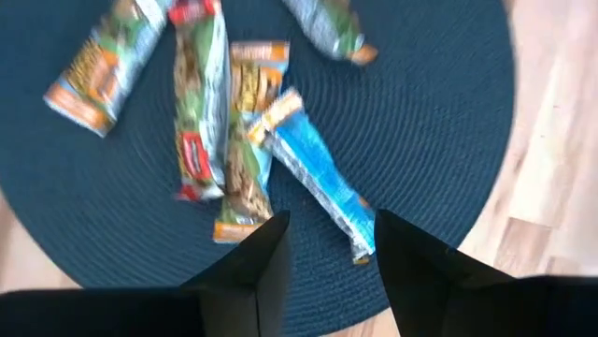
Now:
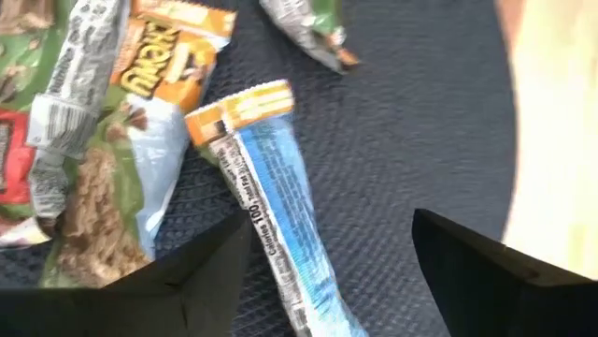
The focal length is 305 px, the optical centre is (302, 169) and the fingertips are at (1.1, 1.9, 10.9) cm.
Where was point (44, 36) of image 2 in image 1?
[198, 91]
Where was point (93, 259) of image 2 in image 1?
[244, 201]
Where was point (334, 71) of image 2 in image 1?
[359, 68]
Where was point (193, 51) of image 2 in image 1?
[269, 77]
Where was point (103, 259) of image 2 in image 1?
[248, 200]
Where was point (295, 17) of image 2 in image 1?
[326, 41]
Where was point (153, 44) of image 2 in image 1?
[248, 80]
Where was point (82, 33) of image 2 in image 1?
[211, 83]
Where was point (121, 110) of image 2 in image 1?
[240, 123]
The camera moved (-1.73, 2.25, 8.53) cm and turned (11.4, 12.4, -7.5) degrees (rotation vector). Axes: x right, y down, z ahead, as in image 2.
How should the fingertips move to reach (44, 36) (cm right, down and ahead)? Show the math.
Same point in image 1: (198, 91)
Lens distortion: small
Without the rotation = (198, 91) rotated by (-11.4, -12.4, 7.5) degrees = (131, 131)
Shift in y = 131 - 36 = 95 px
Pixels from centre = 131 - 169 = -38 px
Depth = (focal length * move down - pixels from centre * move ahead) / shift = (305 * 2.25 - (-38) * 8.53) / 95 = (686.25 - (-324.14)) / 95 = 1010.39 / 95 = 10.6 cm
Right of the camera ~ -9.1 cm
Down from the camera ~ -4.7 cm
Offset = (right, down, depth) - fingertips = (-9.1, -4.7, 10.6) - (1.1, 1.9, 10.9) = (-10.2, -6.6, -0.3) cm
Between the fingers? no
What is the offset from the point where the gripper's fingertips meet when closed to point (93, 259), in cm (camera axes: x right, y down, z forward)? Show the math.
Same point in image 1: (244, 201)
Lens distortion: small
Without the rotation = (244, 201) rotated by (-11.4, -12.4, 7.5) degrees = (159, 256)
Shift in x = 159 - 93 = 66 px
Pixels from centre = 159 - 302 = -143 px
Depth = (focal length * move right - pixels from centre * move ahead) / shift = (305 * (-1.73) - (-143) * 8.53) / 66 = (-527.65 - (-1219.79)) / 66 = 692.14 / 66 = 10.5 cm
Right of the camera = (x - centre x) * depth / focal length = (93 - 302) * 10.5 / 305 = -7.2 cm
Down from the camera = (y - centre y) * depth / focal length = (259 - 169) * 10.5 / 305 = 3.1 cm
Offset = (right, down, depth) - fingertips = (-7.2, 3.1, 10.5) - (1.1, 1.9, 10.9) = (-8.3, 1.2, -0.4) cm
Between the fingers? no
